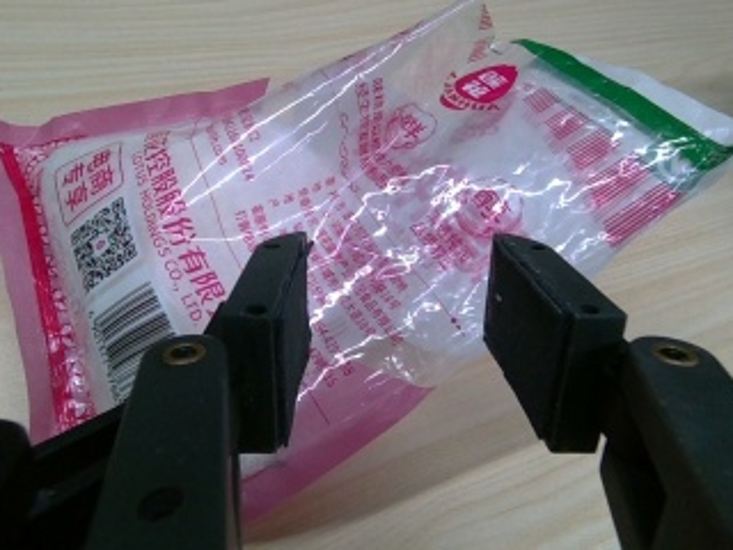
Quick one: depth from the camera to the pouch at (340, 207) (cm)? Approximately 15.2 centimetres
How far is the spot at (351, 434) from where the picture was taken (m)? Approximately 0.130 metres
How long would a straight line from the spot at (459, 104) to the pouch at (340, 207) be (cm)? Approximately 5.9 centimetres
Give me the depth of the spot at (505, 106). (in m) Approximately 0.167 metres
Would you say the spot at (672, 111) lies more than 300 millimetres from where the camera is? No
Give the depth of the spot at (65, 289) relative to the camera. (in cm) Approximately 14.6 centimetres
